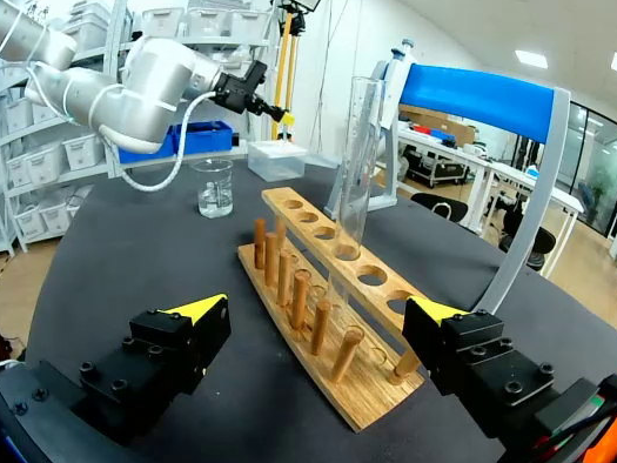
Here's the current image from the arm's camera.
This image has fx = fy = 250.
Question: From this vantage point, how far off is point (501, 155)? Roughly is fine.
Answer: 165 in

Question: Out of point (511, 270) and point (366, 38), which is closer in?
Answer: point (511, 270)

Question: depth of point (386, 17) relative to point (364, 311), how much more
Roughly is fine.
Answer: 76 in

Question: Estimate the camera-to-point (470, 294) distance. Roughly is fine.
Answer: 10 in

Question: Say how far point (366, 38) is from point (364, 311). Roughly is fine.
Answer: 125 in

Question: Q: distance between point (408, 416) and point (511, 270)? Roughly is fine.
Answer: 7 in

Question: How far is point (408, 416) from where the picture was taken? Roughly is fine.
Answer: 6 in

